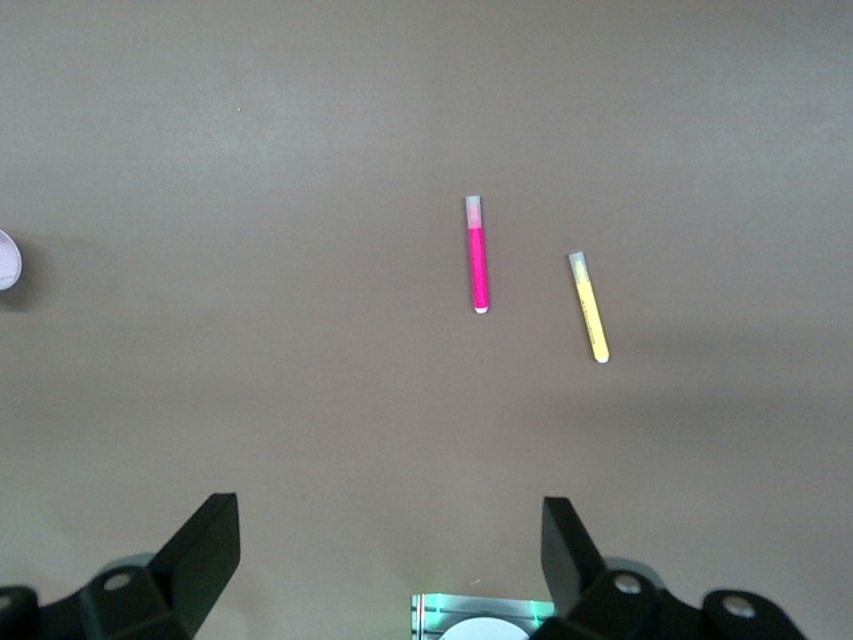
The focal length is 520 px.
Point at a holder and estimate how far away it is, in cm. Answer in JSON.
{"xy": [4, 262], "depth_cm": 62.0}
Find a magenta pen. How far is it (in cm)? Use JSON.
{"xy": [477, 262], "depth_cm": 58.6}
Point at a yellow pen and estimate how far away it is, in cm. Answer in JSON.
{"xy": [589, 310], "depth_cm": 58.3}
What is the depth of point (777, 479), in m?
0.617
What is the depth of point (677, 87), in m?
0.533
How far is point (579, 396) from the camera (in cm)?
61.6
